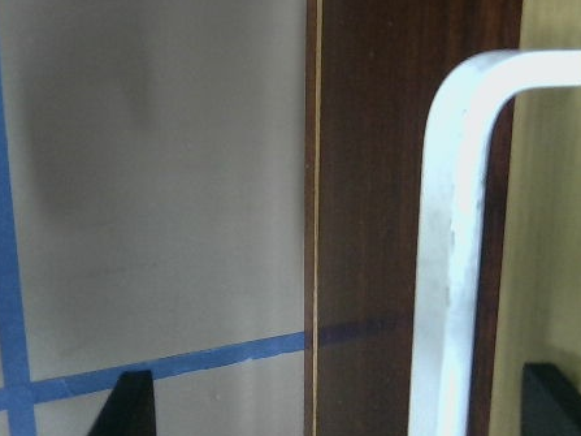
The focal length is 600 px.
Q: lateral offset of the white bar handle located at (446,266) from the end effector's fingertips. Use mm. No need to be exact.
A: 21 mm right
